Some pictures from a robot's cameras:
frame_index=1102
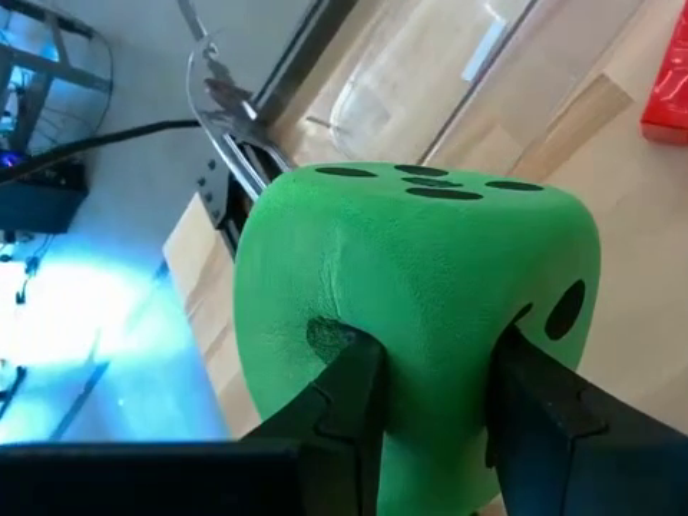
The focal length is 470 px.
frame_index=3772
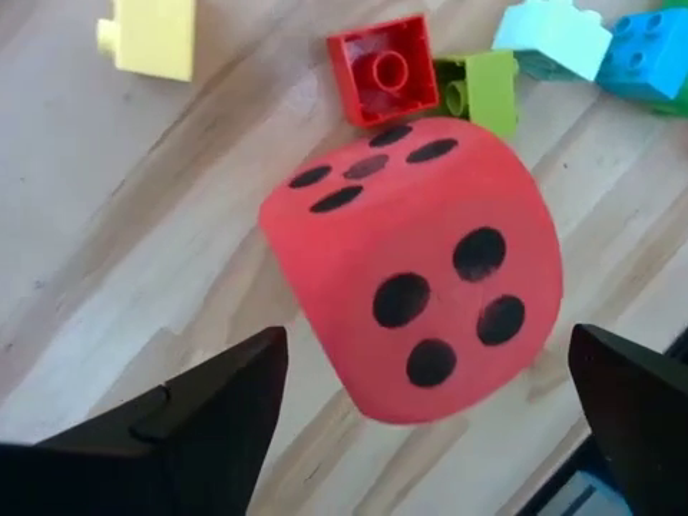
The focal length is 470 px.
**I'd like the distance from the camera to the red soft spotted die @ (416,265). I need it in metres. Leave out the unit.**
0.118

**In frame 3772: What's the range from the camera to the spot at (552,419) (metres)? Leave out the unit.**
0.289

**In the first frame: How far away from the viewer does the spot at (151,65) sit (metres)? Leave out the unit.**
2.540

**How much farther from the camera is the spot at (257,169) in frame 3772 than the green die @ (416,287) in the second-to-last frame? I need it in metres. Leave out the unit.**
0.098

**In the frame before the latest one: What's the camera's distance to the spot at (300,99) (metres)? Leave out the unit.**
0.383

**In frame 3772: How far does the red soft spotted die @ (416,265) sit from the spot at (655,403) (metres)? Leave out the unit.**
0.061

